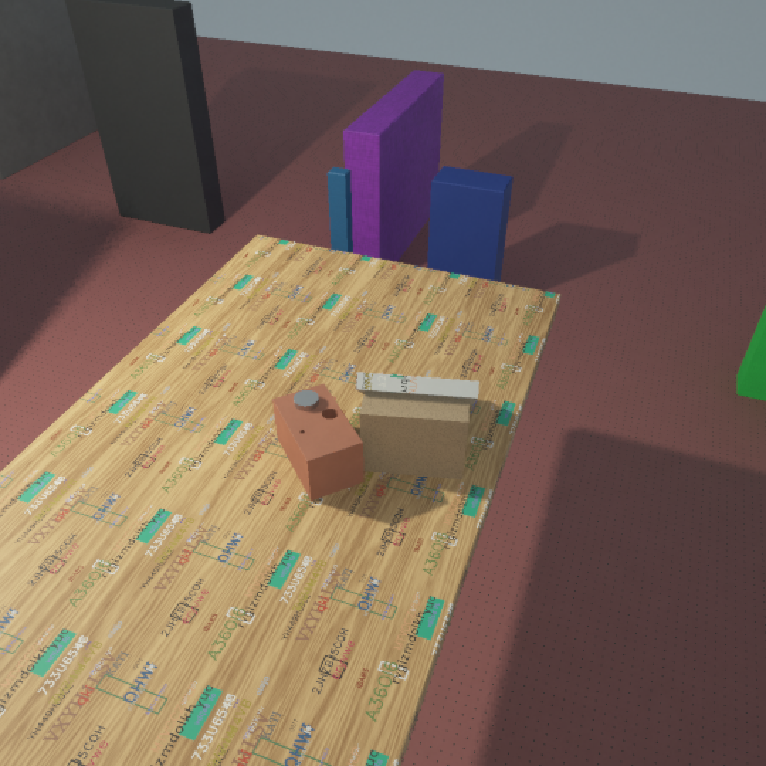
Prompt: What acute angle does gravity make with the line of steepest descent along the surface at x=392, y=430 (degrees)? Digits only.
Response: 0

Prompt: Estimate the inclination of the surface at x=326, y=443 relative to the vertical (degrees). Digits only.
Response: 90

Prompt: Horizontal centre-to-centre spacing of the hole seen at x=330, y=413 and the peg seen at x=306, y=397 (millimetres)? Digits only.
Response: 40

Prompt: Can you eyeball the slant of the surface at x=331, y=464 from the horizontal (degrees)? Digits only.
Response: 90

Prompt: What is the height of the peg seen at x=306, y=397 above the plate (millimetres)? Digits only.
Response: 9

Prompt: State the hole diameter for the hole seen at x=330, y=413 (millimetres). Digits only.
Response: 22

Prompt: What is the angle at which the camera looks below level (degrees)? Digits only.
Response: 40

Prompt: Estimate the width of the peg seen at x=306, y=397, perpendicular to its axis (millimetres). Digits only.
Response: 34

